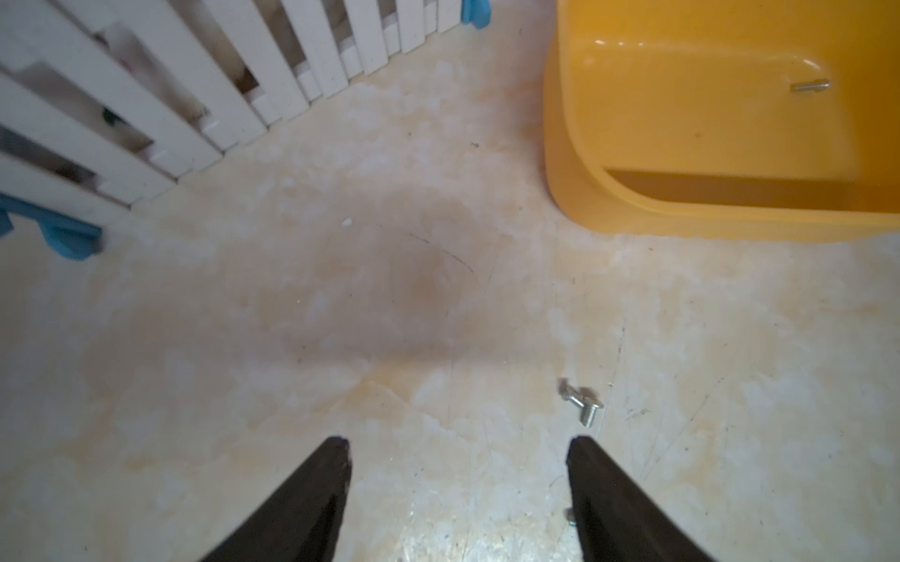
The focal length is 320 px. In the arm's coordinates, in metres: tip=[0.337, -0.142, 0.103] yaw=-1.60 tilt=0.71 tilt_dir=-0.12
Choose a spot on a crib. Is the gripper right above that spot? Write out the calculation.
Crib: pixel (82, 168)
Spot straight below the gripper: (442, 408)
Gap right in the image ≈ -0.195 m
Gap up in the image ≈ 0.119 m
Image right, in the arm's axes = (cos(yaw), sin(yaw)) = (cos(-1.60), sin(-1.60)) = (-0.029, -1.000)
Image up, in the arm's axes = (-sin(yaw), cos(yaw)) = (1.000, -0.029)
Move = gap right × image right + gap up × image up = -0.195 × (-0.029, -1.000) + 0.119 × (1.000, -0.029) = (0.125, 0.192) m
Goal = tip + move = (0.337, -0.142) + (0.125, 0.192) = (0.462, 0.050) m
Length of the move = √(0.125² + 0.192²) = 0.229 m
Lined up (within 0.02 m)? 0.229 ≥ 0.02, so no
